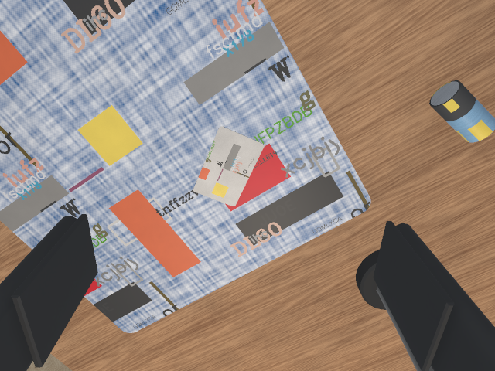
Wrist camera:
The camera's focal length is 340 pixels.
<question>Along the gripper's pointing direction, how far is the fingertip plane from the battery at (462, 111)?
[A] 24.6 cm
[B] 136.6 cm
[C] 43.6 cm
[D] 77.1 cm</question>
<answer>[A] 24.6 cm</answer>
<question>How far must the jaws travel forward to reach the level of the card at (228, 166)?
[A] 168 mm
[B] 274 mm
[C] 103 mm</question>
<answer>[B] 274 mm</answer>
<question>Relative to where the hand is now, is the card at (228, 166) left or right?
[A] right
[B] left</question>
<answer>[B] left</answer>
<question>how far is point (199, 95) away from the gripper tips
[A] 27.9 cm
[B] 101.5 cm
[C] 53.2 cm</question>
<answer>[A] 27.9 cm</answer>
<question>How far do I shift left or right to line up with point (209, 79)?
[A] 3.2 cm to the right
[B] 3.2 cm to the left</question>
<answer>[B] 3.2 cm to the left</answer>
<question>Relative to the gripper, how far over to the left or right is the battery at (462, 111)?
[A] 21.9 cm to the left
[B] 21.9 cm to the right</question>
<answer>[B] 21.9 cm to the right</answer>
